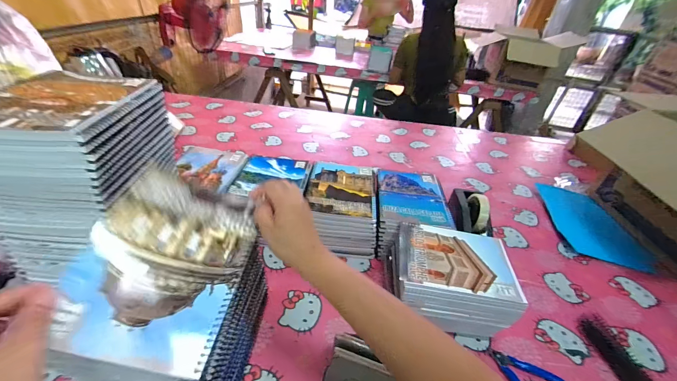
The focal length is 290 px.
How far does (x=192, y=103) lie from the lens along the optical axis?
1.299m

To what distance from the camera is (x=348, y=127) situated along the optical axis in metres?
1.221

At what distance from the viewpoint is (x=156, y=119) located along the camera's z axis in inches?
18.55

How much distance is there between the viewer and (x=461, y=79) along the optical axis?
1861 mm

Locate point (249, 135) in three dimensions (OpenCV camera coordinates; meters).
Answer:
(-0.332, -0.204, 1.089)

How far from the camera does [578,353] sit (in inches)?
20.84

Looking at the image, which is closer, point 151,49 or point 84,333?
point 84,333

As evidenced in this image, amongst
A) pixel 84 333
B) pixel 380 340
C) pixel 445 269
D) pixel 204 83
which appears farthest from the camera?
pixel 204 83

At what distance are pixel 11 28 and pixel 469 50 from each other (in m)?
2.582

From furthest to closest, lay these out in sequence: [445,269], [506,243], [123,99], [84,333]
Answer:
[506,243] > [445,269] > [123,99] > [84,333]

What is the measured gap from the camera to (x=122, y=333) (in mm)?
255

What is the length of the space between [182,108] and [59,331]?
3.889 feet

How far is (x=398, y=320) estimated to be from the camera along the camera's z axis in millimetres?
312

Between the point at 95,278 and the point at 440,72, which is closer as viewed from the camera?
the point at 95,278

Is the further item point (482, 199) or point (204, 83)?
point (204, 83)

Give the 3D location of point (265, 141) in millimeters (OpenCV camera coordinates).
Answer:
(-265, -177, 1057)

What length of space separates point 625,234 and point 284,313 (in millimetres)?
977

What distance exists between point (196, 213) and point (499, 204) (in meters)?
0.890

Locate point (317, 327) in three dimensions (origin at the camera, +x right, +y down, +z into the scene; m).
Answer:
(-0.038, 0.245, 0.523)

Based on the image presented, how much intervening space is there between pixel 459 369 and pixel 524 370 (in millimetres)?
326

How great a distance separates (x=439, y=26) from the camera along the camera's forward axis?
5.233 feet

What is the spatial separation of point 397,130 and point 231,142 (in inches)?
26.61

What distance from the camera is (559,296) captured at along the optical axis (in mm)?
637
